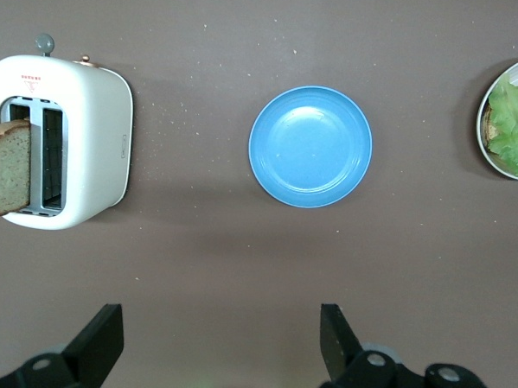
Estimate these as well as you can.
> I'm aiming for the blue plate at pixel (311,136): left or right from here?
right
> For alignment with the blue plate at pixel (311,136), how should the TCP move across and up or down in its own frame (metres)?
right 0.121 m / up 0.106 m
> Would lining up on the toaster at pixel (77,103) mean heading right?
no
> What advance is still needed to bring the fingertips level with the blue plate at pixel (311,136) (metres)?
0.401 m
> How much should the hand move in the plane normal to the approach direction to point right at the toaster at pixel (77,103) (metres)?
left 0.194 m / up 0.140 m
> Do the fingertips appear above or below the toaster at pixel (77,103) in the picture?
below
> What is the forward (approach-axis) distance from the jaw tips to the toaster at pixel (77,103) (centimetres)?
25.6 cm
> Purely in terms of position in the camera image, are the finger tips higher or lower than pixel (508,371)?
higher
